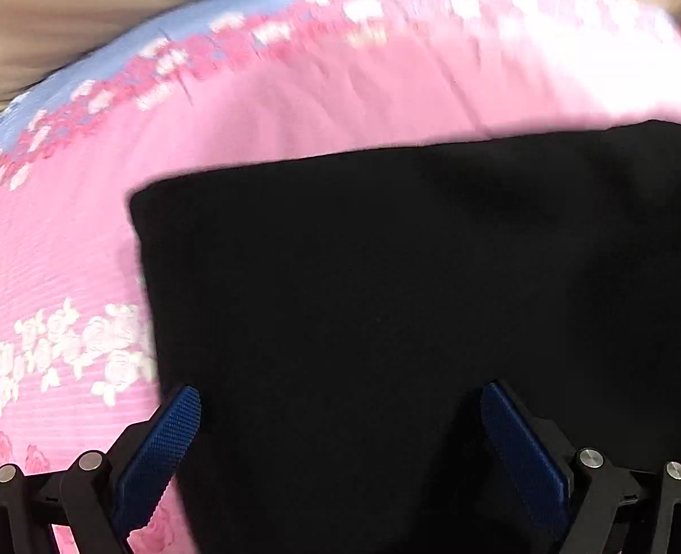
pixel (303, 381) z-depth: 13 centimeters.
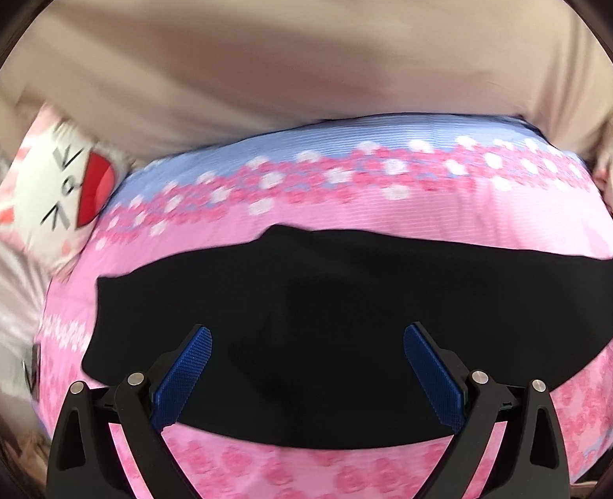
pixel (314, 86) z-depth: 30 centimeters.
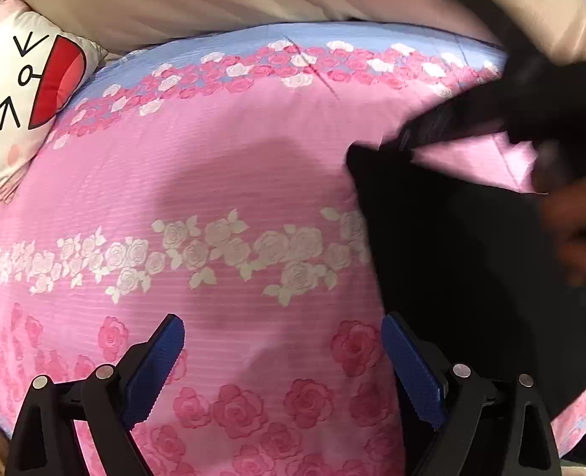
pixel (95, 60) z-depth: 32 centimeters.
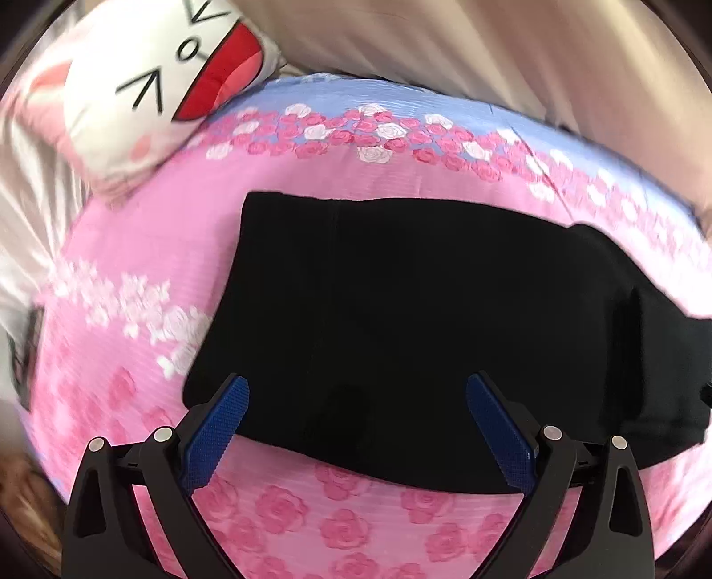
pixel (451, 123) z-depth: 29 centimeters.
